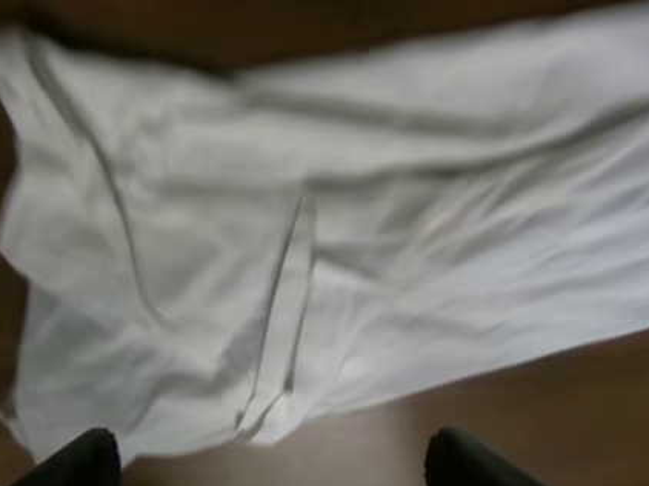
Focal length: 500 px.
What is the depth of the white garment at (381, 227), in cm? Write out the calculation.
Real span ≈ 20.7 cm
Edges: (374, 52), (388, 399)
Apparent span = √((388 - 374)² + (399 - 52)²) = 347 px
Distance from the camera = focal length · real span / apparent span = 500 · 20.7 / 347 = 29.8 cm
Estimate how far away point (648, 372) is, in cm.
32.7
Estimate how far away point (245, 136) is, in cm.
26.9
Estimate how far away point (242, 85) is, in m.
0.261
